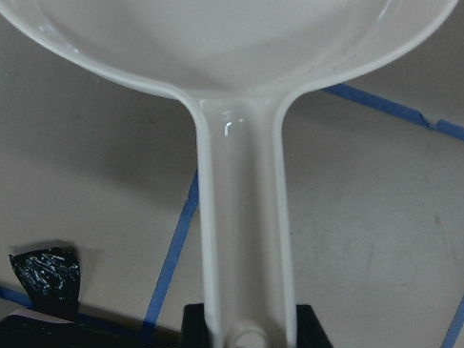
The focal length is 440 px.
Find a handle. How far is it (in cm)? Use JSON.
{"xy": [248, 285], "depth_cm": 14.4}
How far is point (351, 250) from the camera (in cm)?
34.8
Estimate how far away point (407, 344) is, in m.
0.356
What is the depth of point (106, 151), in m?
0.337
